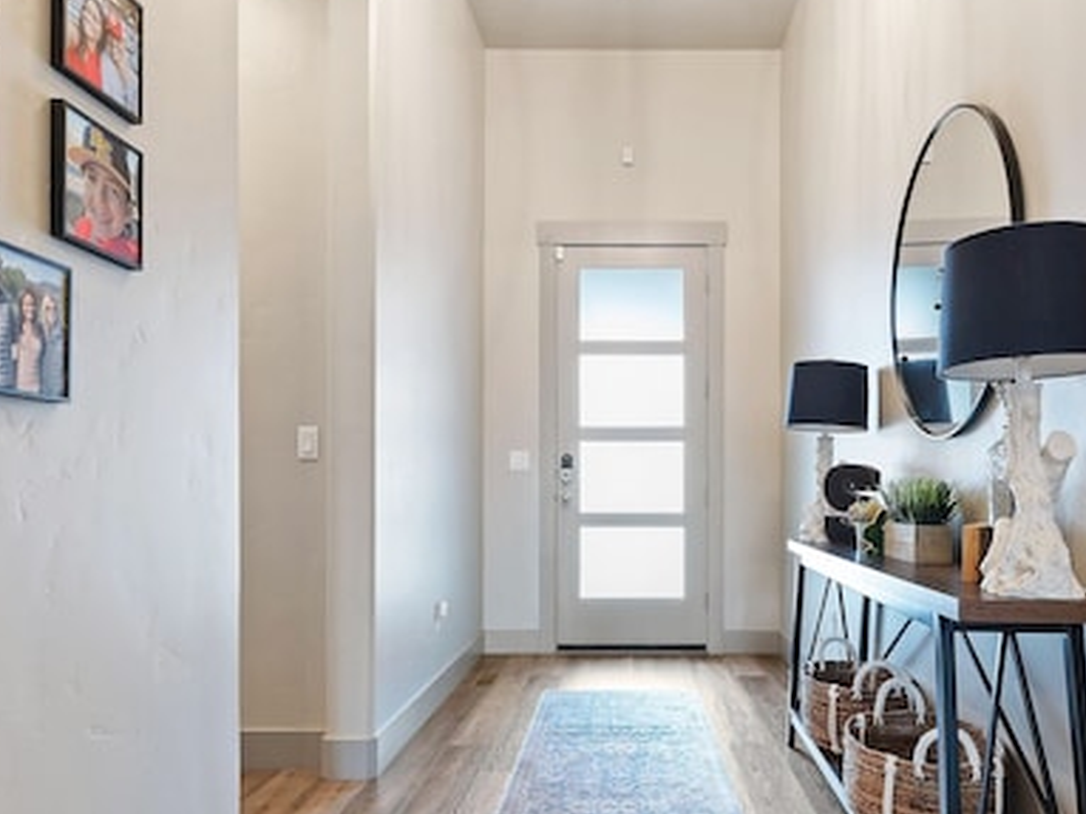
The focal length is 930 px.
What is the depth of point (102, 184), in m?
1.474
